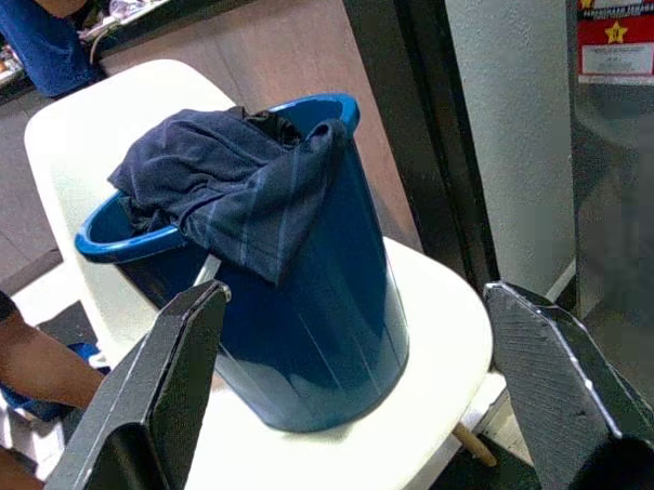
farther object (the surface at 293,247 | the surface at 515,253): surface at 515,253
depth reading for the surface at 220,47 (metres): 1.014
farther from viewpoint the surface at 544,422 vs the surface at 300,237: surface at 300,237
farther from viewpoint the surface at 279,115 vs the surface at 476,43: surface at 476,43
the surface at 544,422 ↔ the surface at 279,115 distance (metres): 0.478
